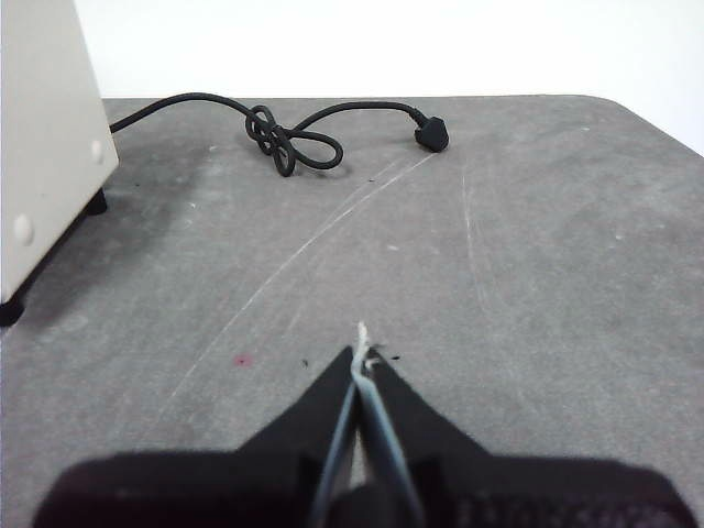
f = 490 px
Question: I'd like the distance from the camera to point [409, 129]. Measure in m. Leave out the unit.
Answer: 0.605

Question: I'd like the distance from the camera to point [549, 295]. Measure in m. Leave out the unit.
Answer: 0.338

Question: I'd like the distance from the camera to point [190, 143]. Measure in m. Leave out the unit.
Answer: 0.558

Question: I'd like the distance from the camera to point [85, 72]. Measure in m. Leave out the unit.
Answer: 0.374

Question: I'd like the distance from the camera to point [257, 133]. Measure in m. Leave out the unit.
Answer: 0.533

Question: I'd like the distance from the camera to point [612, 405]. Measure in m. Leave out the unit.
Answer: 0.261

